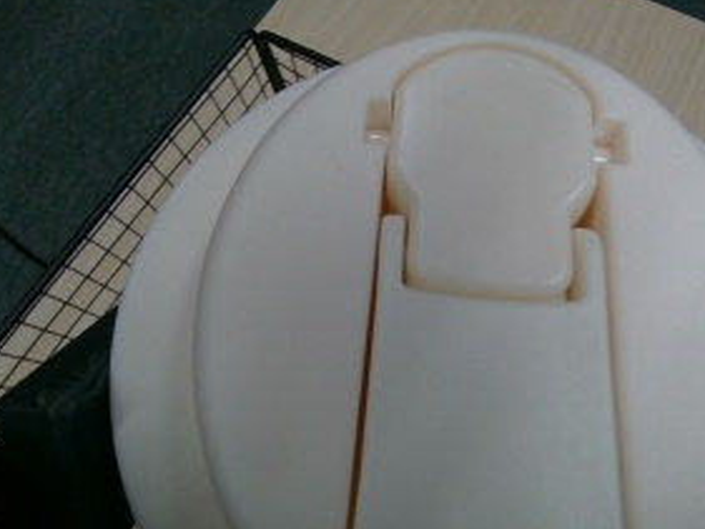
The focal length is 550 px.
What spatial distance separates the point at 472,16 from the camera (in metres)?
0.430

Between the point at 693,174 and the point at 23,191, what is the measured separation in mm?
1319

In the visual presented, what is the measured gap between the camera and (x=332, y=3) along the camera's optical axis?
0.451 meters

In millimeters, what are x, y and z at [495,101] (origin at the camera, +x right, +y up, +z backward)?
(19, 22, -71)

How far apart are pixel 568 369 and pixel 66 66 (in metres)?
1.444

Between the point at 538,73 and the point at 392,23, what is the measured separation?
40.1cm

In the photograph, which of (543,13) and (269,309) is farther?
(543,13)

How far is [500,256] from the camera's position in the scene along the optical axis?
0.062 meters

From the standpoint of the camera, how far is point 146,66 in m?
1.232

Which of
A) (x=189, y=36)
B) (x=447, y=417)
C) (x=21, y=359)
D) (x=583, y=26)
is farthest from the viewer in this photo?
(x=189, y=36)

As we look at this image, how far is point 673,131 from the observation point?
0.069 m

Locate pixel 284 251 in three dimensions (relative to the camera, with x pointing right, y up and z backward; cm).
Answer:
(-0.8, 0.1, -6.6)

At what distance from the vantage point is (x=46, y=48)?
50.68 inches

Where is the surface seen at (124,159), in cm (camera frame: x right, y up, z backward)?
(-46.6, 21.6, -116.1)

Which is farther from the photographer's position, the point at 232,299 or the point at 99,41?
the point at 99,41

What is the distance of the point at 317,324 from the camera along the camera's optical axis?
6.2 centimetres

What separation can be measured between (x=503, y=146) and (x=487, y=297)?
21mm

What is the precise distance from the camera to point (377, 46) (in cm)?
43.2

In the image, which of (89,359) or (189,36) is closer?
(89,359)

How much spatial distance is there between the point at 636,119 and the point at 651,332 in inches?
1.20

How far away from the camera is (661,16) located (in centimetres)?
40.3

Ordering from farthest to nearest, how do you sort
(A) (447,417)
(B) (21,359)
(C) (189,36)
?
(C) (189,36) → (B) (21,359) → (A) (447,417)

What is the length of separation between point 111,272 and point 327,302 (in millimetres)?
367
